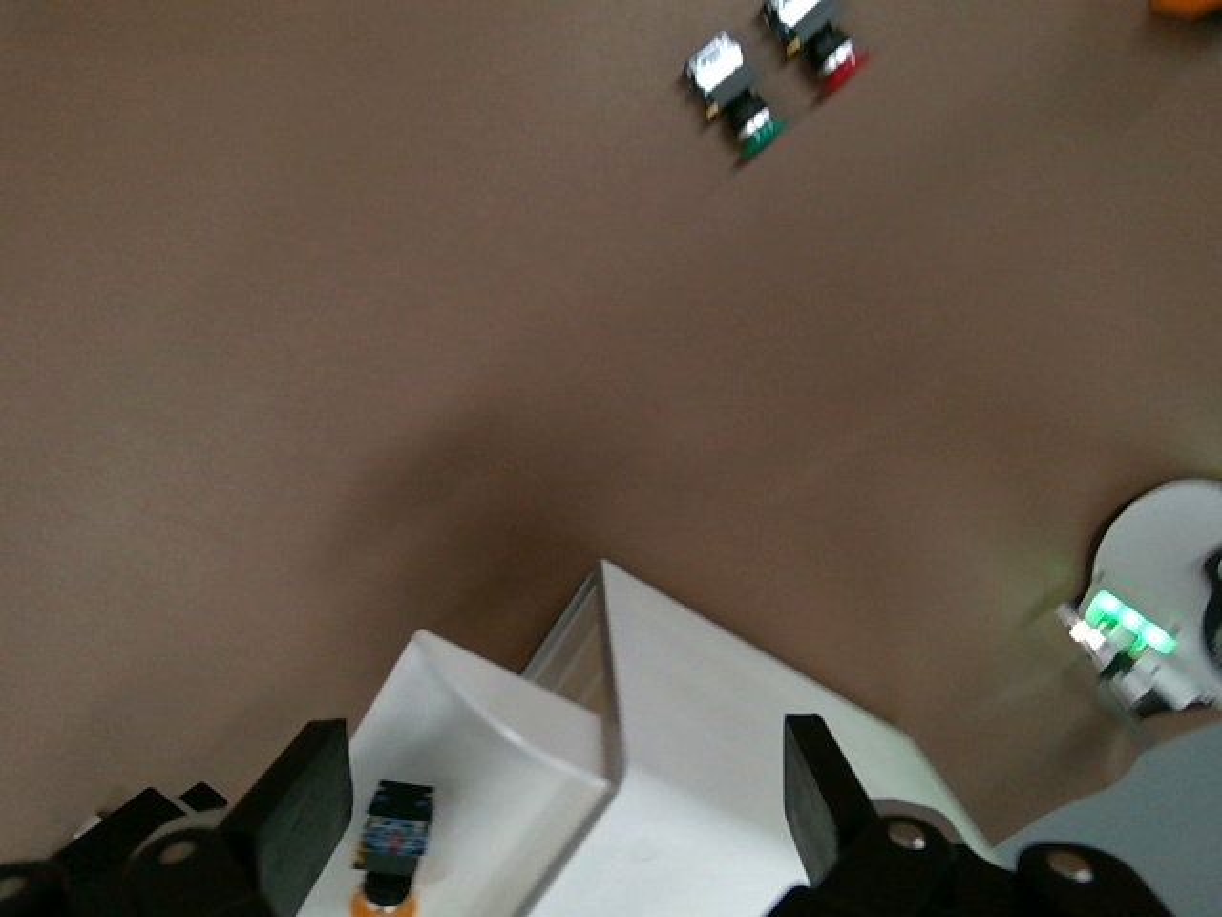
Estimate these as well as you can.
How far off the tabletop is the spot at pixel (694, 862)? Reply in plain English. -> Its height is 29.2 cm.
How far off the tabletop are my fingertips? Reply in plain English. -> The tips are 44.9 cm up.
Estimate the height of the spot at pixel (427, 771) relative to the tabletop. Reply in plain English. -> Its height is 22.3 cm.
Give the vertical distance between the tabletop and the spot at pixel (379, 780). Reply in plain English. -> Its height is 22.4 cm.
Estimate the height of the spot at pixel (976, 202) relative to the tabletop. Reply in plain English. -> It's 0.0 cm up.
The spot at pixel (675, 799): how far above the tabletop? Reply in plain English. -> It's 28.4 cm up.
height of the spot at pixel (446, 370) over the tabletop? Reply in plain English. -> Its height is 0.0 cm.
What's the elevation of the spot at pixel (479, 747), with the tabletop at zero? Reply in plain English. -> Its height is 22.5 cm.
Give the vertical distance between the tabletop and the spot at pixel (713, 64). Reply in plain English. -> Its height is 2.7 cm.
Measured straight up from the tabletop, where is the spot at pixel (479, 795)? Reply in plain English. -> Its height is 22.5 cm.
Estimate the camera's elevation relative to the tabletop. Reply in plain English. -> It's 58.9 cm up.
